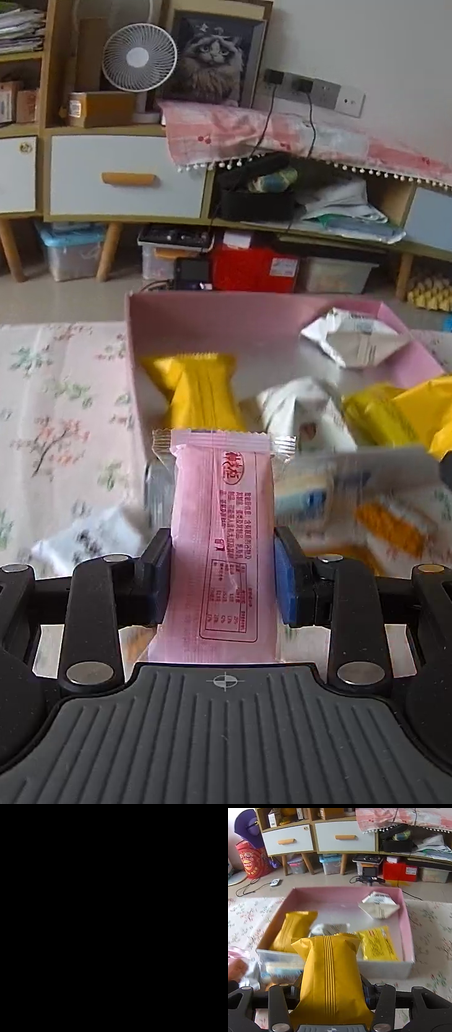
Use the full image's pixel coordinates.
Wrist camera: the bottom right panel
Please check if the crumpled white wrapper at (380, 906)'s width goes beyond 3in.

no

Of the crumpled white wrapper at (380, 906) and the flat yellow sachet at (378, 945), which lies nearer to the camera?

The flat yellow sachet is closer to the camera.

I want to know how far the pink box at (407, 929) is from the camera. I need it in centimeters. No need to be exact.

Looks like 27cm.

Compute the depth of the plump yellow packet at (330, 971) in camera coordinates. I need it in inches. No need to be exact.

4in, roughly.

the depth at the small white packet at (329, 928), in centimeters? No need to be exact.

The camera is 27cm from the small white packet at (329, 928).

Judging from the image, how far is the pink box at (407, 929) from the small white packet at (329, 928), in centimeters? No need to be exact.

I'd say 13cm.

